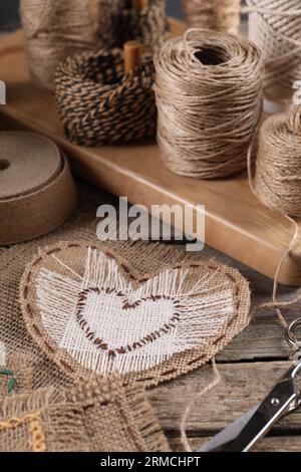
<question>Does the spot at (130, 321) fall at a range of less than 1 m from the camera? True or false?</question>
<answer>true</answer>
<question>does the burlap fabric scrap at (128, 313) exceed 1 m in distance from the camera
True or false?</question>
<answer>false</answer>
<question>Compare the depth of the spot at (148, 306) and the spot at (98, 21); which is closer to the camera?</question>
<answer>the spot at (148, 306)</answer>
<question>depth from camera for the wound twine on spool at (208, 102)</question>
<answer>0.734 m</answer>
